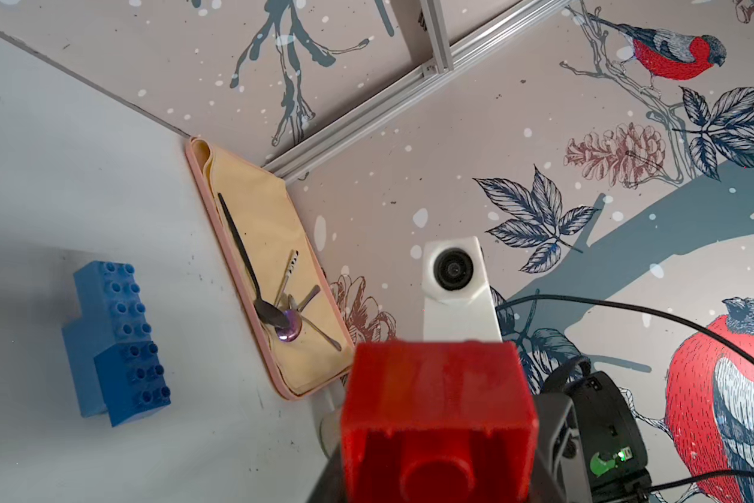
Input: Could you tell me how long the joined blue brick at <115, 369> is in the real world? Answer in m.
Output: 0.111m.
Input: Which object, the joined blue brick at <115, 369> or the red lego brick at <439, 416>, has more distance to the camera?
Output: The joined blue brick.
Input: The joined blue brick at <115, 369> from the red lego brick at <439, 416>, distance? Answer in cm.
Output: 31.2cm.
